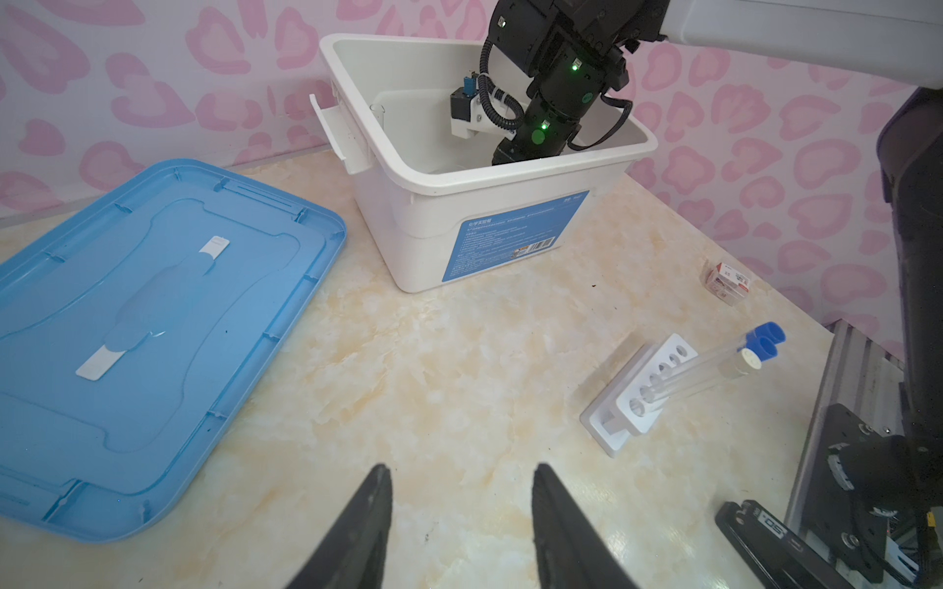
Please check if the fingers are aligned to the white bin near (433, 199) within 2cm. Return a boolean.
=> False
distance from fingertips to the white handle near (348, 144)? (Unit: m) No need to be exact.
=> 0.27m
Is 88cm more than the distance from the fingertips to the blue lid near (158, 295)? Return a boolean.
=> True
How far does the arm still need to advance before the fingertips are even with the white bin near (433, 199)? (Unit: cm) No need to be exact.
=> 21cm
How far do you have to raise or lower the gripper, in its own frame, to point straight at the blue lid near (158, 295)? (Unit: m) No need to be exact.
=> 0.06m down
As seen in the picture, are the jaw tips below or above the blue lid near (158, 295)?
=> Below
